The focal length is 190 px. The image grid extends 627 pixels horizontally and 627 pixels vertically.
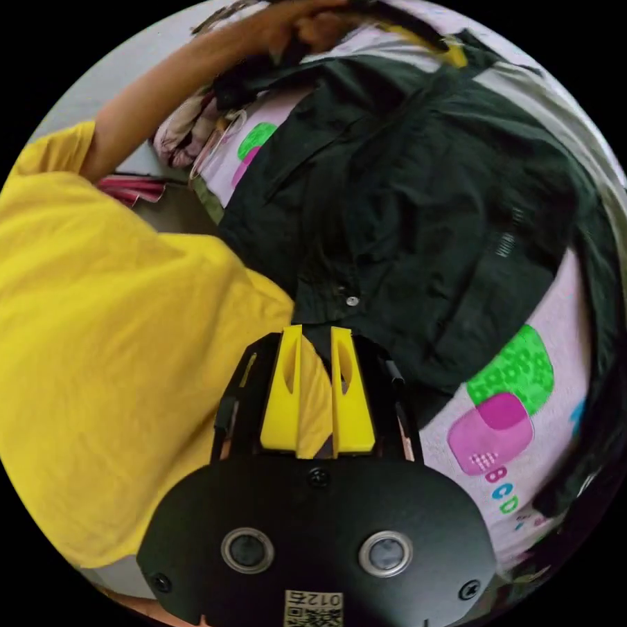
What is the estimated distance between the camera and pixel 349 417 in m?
0.064

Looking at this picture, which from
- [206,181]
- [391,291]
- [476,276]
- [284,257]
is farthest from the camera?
[206,181]

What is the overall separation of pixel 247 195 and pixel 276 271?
20.8 cm

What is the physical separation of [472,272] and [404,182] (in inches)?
5.61

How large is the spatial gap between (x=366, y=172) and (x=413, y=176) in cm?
7.4

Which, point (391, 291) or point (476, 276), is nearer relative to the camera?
point (476, 276)

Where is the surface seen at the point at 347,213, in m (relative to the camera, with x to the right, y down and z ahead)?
(0.048, -0.146, 0.260)

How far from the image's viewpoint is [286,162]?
325mm

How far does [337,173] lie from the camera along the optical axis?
0.272 m

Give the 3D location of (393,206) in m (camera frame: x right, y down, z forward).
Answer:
(0.103, -0.141, 0.221)

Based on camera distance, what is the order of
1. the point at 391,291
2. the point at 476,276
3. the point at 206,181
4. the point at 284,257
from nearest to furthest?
1. the point at 476,276
2. the point at 391,291
3. the point at 284,257
4. the point at 206,181

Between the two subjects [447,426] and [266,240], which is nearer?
[447,426]

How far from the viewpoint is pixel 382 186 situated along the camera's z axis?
0.744 feet

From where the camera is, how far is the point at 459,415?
0.208 metres

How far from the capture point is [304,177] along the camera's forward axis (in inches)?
12.26

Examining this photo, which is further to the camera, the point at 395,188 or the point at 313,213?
the point at 313,213

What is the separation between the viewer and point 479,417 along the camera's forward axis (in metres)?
0.192

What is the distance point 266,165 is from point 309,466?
0.495 m

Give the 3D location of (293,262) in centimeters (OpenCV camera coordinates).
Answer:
(-3.5, -9.0, 33.7)

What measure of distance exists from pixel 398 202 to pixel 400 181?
34 mm

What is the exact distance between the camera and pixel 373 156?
0.234 m

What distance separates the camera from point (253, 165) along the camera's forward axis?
1.224ft

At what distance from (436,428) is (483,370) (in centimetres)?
11.2
